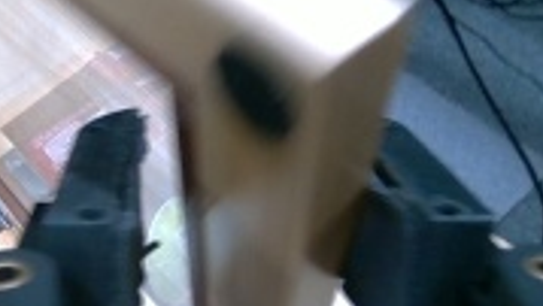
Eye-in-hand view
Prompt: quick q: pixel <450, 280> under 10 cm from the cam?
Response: yes

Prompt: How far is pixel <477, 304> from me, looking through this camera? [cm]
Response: 7.5 cm

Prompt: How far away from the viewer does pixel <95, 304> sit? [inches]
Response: 2.9 in

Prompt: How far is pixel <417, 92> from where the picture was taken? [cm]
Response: 153.3 cm

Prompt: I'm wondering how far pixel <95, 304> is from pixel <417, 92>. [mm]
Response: 1507 mm

